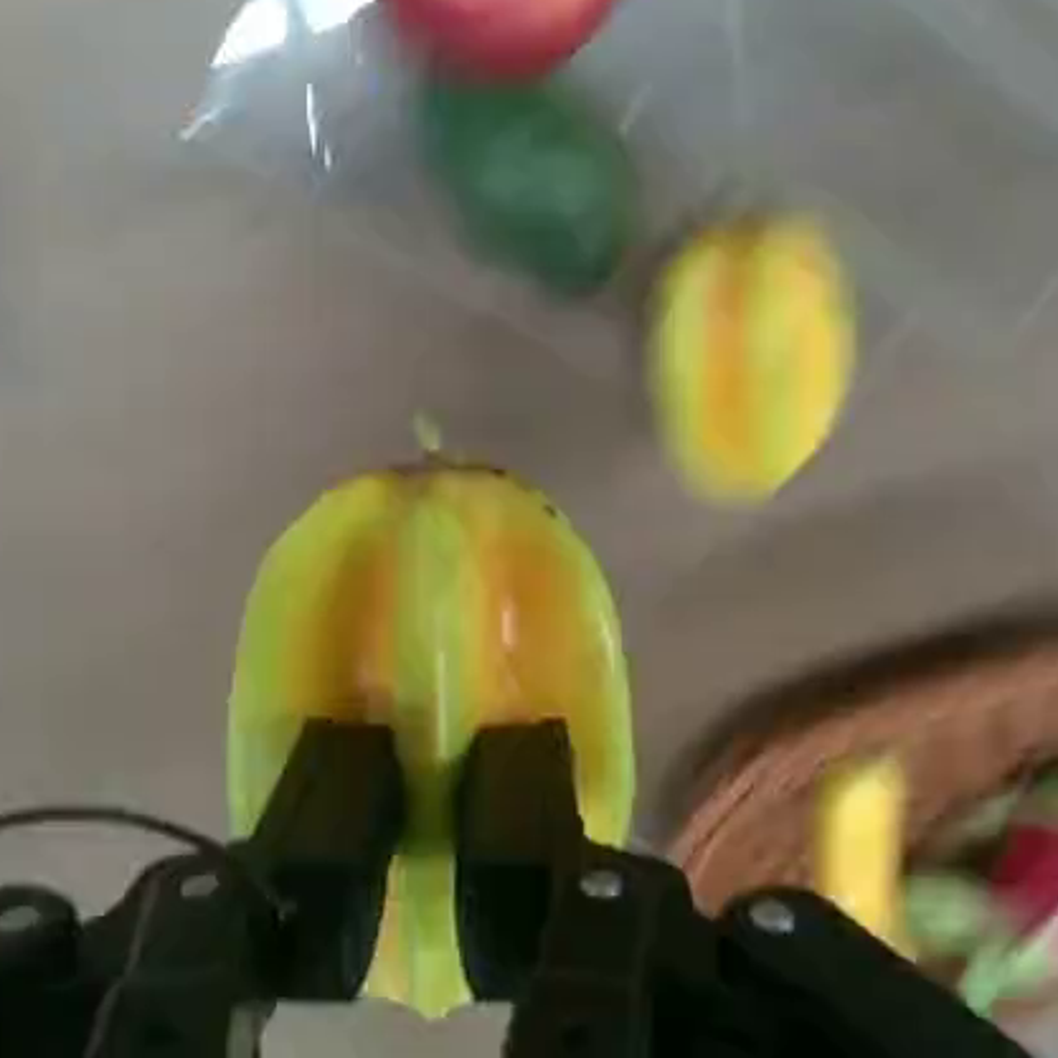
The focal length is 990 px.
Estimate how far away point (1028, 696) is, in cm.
51.5
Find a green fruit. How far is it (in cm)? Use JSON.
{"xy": [536, 176], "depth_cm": 31.6}
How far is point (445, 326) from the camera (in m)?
0.419
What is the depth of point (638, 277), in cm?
41.9
